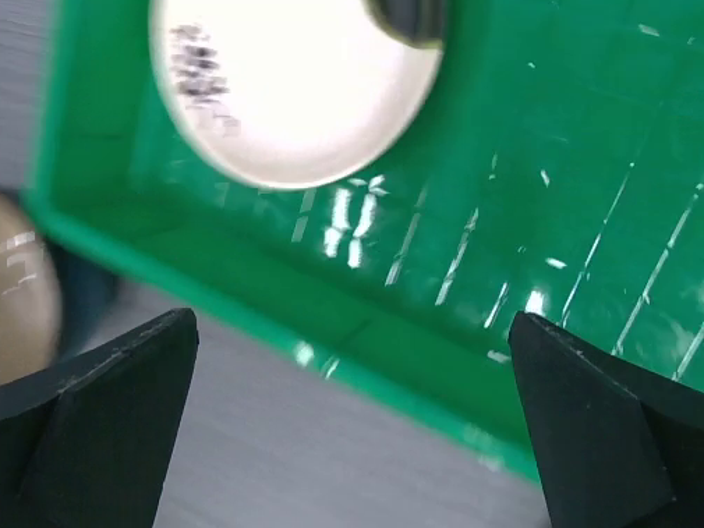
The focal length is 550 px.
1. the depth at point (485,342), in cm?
approx. 25.4 centimeters
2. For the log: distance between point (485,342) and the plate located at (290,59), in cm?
approx. 15.9 centimeters
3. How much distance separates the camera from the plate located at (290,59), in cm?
approx. 25.1 centimeters
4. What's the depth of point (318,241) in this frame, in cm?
approx. 27.6 centimeters
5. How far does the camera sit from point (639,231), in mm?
approx. 219 millimeters
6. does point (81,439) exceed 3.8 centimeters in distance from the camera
yes
